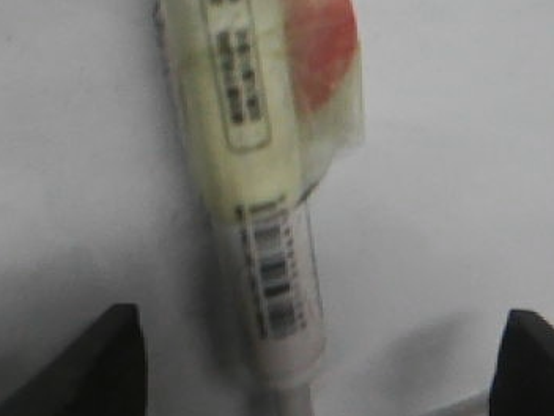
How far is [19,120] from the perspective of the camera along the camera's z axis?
4.79 inches

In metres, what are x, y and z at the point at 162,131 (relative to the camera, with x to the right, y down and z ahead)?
(-0.018, -0.012, 0.126)

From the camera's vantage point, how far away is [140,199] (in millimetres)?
131

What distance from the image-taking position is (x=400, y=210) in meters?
0.14

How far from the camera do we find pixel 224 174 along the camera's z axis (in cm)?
10.4

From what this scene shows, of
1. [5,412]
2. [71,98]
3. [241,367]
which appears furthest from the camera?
[241,367]

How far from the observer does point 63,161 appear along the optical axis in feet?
0.41

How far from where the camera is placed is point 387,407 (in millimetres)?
157

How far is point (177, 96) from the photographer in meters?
0.10

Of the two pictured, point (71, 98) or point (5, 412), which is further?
point (71, 98)

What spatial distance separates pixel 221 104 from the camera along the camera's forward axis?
0.322ft

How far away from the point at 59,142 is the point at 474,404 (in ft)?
0.32

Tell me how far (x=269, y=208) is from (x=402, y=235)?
4.5 centimetres

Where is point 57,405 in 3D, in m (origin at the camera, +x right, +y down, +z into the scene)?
(-0.023, 0.021, 0.087)

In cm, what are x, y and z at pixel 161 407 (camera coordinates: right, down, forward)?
(-2.1, 3.6, 14.7)

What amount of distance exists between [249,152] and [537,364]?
4.5 cm

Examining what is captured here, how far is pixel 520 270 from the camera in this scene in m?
0.15

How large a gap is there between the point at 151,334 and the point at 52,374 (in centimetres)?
4.7

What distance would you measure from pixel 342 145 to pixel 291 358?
3.6cm

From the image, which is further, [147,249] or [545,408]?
[147,249]

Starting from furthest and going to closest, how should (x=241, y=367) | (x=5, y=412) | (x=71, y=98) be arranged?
(x=241, y=367), (x=71, y=98), (x=5, y=412)

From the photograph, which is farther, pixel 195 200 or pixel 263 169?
pixel 195 200
